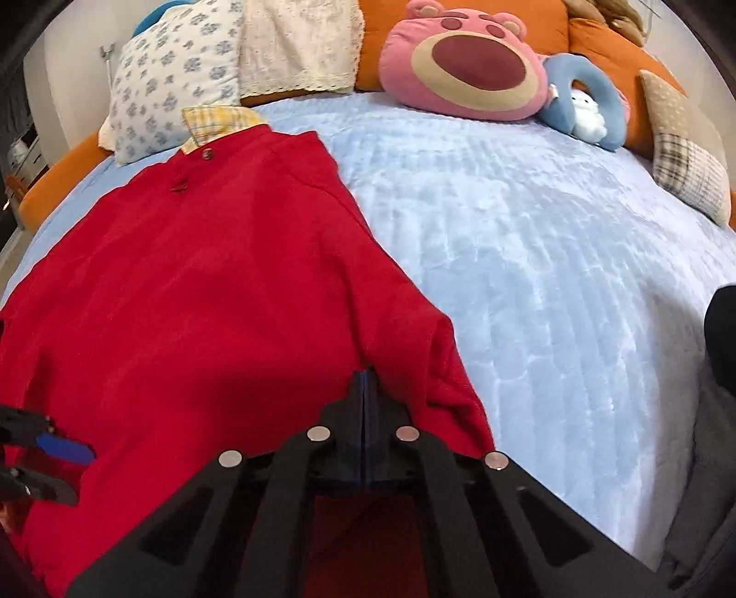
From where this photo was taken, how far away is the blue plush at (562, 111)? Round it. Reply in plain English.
From where the picture was taken, the blue plush at (562, 111) is about 0.39 meters away.

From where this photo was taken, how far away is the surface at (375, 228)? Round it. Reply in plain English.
From where the picture was taken, the surface at (375, 228) is about 0.20 meters away.

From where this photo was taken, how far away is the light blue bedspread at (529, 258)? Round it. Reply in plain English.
From where the picture was taken, the light blue bedspread at (529, 258) is about 0.17 meters away.

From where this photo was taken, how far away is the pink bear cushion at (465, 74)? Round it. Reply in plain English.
From where the picture was taken, the pink bear cushion at (465, 74) is about 0.34 meters away.

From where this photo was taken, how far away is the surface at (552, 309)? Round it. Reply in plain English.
From where the picture was taken, the surface at (552, 309) is about 0.14 meters away.

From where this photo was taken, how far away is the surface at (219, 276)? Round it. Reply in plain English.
From where the picture was taken, the surface at (219, 276) is about 0.15 meters away.

